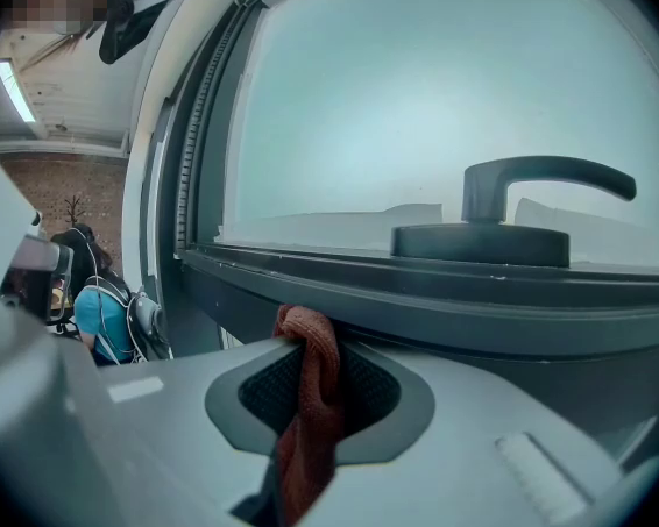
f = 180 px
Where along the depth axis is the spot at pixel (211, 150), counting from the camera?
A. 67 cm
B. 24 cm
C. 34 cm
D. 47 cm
B. 24 cm
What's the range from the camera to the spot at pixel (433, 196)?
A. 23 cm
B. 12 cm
B. 12 cm
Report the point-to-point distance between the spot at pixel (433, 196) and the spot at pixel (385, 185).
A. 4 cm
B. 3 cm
A. 4 cm
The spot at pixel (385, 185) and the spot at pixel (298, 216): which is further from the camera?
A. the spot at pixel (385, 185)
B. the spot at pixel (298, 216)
B. the spot at pixel (298, 216)
